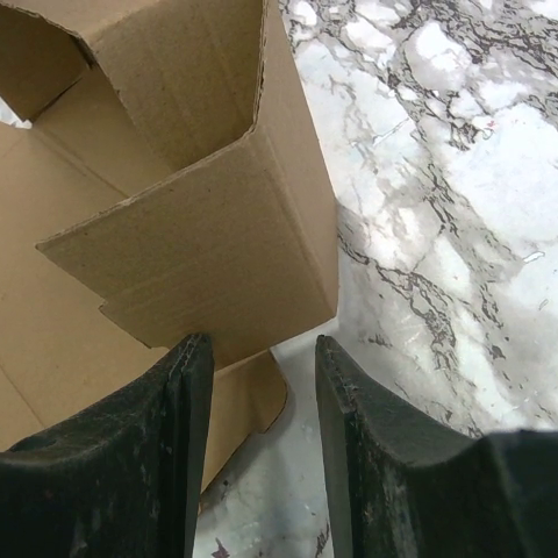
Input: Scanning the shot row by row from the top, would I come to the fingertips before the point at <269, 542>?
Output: Yes.
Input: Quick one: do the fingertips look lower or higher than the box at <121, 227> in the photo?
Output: The fingertips are lower in the photo.
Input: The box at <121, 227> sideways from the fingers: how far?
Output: About 2.8 cm left.
